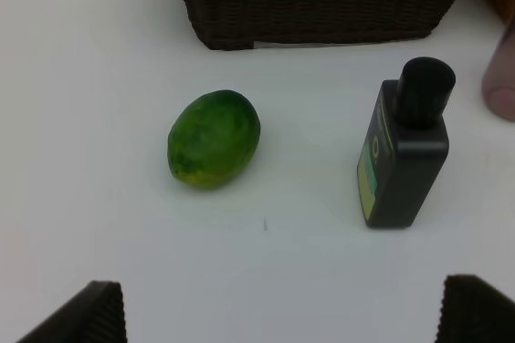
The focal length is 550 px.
1. If the image were rotated 180 degrees, which side of the dark green pump bottle at pixel (404, 150) would the green fruit at pixel (214, 137) be on, left or right?
Right
2. To stack the dark green pump bottle at pixel (404, 150) on top of the green fruit at pixel (214, 137), which way across the picture must the dark green pump bottle at pixel (404, 150) be moved, right or left?
Left
